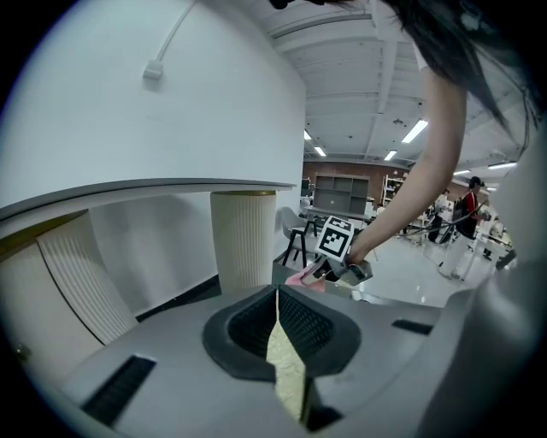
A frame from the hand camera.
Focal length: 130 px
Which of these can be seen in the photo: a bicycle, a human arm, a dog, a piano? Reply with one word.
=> Arm
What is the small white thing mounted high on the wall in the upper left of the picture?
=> A small box with a cable
In terms of distance from the camera, does the spot located at (x=296, y=224) exceed point (x=322, y=118)? Reply YES or NO.
=> NO
Between point (x=293, y=139) and point (x=226, y=154), what's closest to the camera?
=> point (x=226, y=154)
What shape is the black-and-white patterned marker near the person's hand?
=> Square
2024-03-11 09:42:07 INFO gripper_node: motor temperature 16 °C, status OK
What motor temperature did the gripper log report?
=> The log reported a motor temperature of 16 °C.
Compute the depth of point (x=338, y=133) in camera coordinates. (Unit: metres) Digits only.
=> 3.20
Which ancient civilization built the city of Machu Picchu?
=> The Inca
Camera distance of point (x=383, y=284) in metres? Digits only.
=> 1.22
